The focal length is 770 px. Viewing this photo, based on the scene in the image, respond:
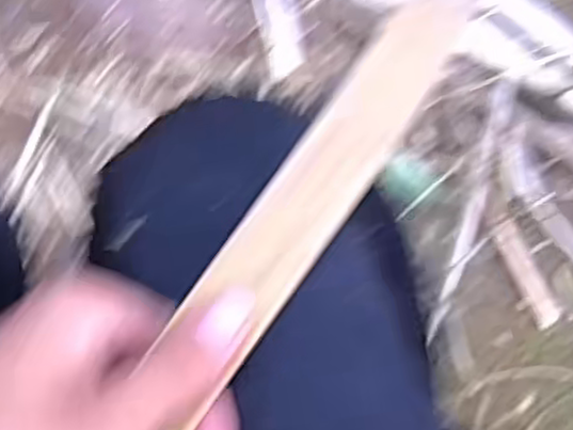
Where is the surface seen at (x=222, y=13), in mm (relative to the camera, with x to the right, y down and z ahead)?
(-70, -221, 835)

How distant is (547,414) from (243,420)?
0.607 m

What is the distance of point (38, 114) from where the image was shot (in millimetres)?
768

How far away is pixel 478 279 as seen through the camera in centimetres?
84.0

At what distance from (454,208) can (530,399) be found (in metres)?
0.194

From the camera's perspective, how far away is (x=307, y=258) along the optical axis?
27.9 centimetres

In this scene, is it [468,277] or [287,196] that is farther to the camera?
[468,277]

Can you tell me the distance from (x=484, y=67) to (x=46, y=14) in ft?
1.552

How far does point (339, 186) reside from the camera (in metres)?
0.283

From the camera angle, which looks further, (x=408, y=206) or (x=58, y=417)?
(x=408, y=206)

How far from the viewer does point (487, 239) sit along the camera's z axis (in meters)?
0.851

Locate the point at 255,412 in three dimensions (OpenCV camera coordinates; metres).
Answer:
(-0.012, 0.068, 0.278)

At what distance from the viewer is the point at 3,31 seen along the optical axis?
79.4 centimetres

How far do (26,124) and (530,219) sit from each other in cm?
53.3

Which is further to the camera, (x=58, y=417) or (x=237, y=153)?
(x=237, y=153)

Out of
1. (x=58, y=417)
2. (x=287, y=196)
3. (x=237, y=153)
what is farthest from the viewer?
(x=237, y=153)

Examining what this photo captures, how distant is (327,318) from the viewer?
0.283 meters

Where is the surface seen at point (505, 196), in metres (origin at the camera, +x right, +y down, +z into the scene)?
(0.221, -0.021, 0.858)

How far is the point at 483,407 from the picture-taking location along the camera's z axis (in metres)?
0.805

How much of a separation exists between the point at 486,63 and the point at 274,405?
660mm

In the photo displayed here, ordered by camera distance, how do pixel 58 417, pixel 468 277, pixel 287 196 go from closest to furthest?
pixel 58 417 < pixel 287 196 < pixel 468 277

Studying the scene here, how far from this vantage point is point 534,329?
0.844 meters

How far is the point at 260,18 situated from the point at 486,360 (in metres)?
0.416
